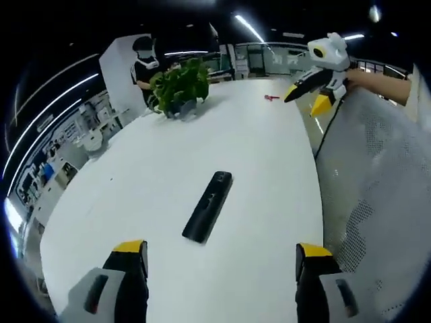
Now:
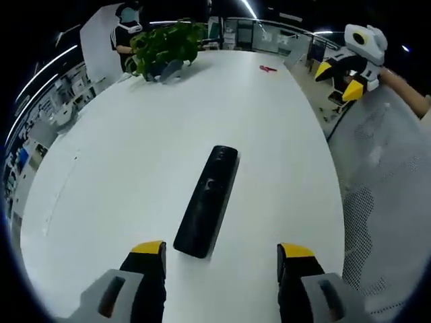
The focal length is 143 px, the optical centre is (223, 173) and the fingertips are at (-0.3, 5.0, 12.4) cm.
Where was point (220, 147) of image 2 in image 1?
[219, 172]
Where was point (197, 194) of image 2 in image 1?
[201, 203]
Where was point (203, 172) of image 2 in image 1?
[206, 189]
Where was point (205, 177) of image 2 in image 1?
[207, 193]
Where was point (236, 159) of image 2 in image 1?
[230, 180]
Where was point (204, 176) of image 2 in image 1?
[206, 192]
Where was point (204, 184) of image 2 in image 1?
[206, 197]
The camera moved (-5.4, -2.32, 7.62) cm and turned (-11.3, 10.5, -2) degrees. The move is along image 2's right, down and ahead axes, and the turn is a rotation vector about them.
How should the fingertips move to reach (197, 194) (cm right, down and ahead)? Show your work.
Same point in image 1: (201, 203)
Lens distortion: small
With the camera's turn undone = (201, 203) rotated by (11.3, -10.5, 2) degrees = (173, 174)
Shift in x = 173 - 197 = -24 px
Pixels from centre = 173 - 223 = -50 px
Depth = (focal length * move right - pixels from centre * move ahead) / shift = (143 * (-5.4) - (-50) * 7.62) / (-24) = (-772.2 - (-381)) / (-24) = -391.2 / (-24) = 16.3 cm
Right of the camera = (x - centre x) * depth / focal length = (197 - 223) * 16.3 / 143 = -3.0 cm
Down from the camera = (y - centre y) * depth / focal length = (194 - 173) * 16.3 / 143 = 2.4 cm
From the fingertips = (right, down, depth) - fingertips = (-3.0, 2.4, 16.3) - (-0.3, 5.0, 12.4) = (-2.7, -2.6, 3.9) cm
If I closed now, would that point be between the fingertips? no
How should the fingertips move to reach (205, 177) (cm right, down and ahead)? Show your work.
Same point in image 1: (207, 193)
Lens distortion: small
With the camera's turn undone = (207, 193) rotated by (11.3, -10.5, 2) degrees = (180, 164)
Shift in x = 180 - 205 = -25 px
Pixels from centre = 180 - 223 = -43 px
Depth = (focal length * move right - pixels from centre * move ahead) / shift = (143 * (-5.4) - (-43) * 7.62) / (-25) = (-772.2 - (-327.66)) / (-25) = -444.54 / (-25) = 17.8 cm
Right of the camera = (x - centre x) * depth / focal length = (205 - 223) * 17.8 / 143 = -2.2 cm
Down from the camera = (y - centre y) * depth / focal length = (177 - 173) * 17.8 / 143 = 0.5 cm
From the fingertips = (right, down, depth) - fingertips = (-2.2, 0.5, 17.8) - (-0.3, 5.0, 12.4) = (-1.9, -4.5, 5.4) cm
If I closed now, would that point be between the fingertips? no
